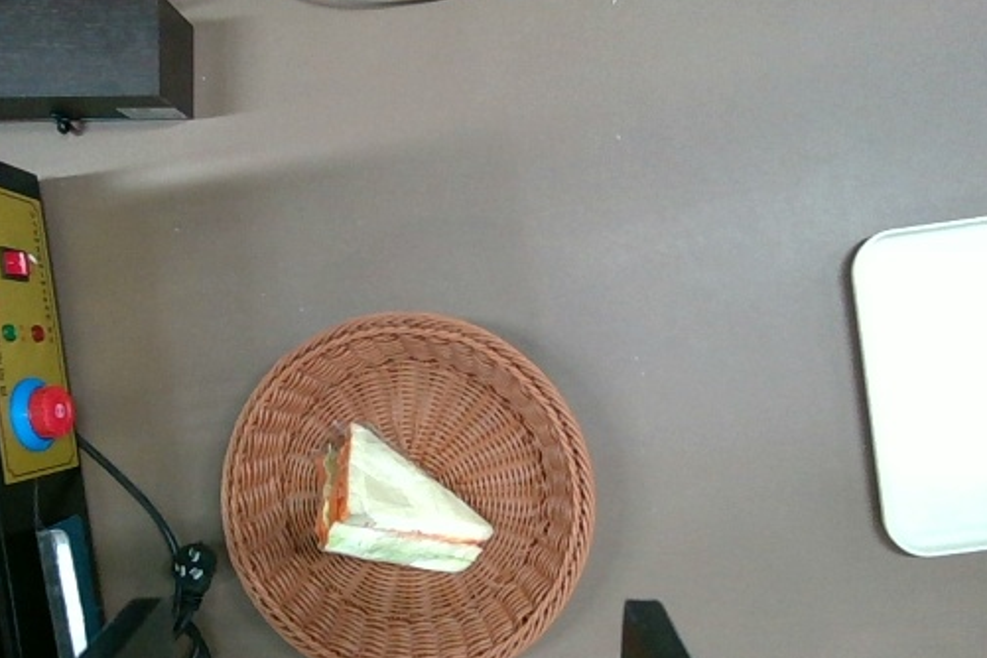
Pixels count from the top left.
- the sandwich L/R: Left
